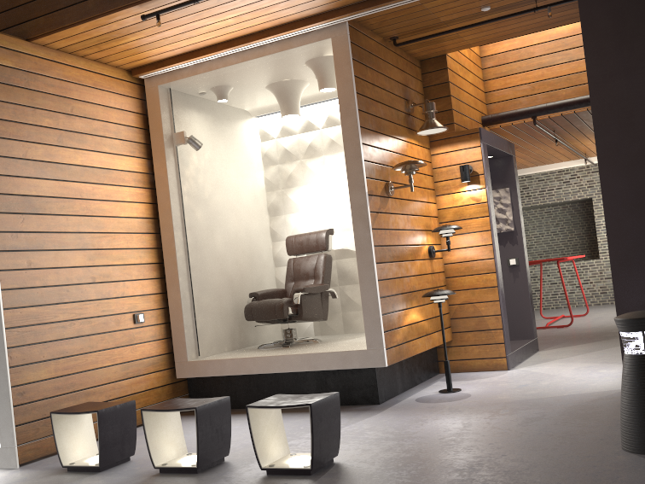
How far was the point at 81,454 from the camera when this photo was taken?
4.98 m

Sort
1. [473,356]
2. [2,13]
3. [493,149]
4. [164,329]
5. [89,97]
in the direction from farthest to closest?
[493,149], [473,356], [164,329], [89,97], [2,13]

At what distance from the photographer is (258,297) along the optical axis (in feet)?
23.9

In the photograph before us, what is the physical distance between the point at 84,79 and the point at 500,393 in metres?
4.17

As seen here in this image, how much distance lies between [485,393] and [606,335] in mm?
3681

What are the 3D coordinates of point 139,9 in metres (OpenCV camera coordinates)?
(-1.28, -1.62, 5.34)

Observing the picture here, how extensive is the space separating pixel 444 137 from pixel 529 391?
2677mm

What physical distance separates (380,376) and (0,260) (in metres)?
2.98

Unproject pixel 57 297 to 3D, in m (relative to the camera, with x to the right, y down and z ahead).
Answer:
(-1.97, 0.41, 5.63)

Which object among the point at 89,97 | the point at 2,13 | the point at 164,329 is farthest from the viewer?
the point at 164,329

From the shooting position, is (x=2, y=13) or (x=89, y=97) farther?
(x=89, y=97)

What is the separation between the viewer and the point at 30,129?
561 cm

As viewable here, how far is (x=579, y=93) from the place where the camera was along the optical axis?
320 inches

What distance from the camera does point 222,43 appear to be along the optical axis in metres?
6.24

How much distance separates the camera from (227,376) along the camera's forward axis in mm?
6655

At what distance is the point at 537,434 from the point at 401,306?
6.66 ft

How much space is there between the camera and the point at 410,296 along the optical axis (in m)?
6.44

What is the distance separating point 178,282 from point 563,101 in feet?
14.3

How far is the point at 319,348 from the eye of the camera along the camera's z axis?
6.38 m

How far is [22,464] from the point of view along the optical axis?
5218 mm

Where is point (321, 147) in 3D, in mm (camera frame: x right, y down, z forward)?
(-13, -984, 7896)

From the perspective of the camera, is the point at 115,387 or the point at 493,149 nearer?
the point at 115,387

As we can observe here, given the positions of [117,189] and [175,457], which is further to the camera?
[117,189]
